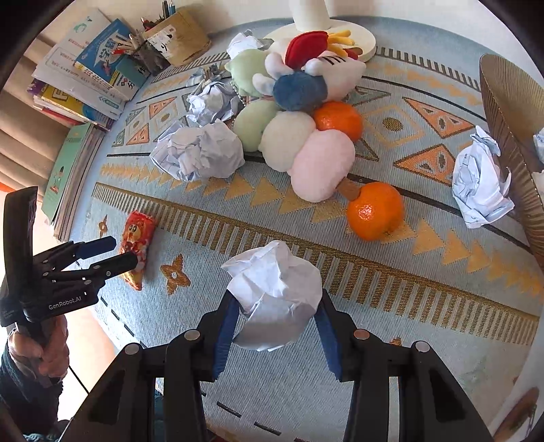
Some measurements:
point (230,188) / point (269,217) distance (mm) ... 49
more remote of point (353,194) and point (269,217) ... point (269,217)
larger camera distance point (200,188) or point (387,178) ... point (200,188)
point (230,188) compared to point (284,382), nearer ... point (284,382)
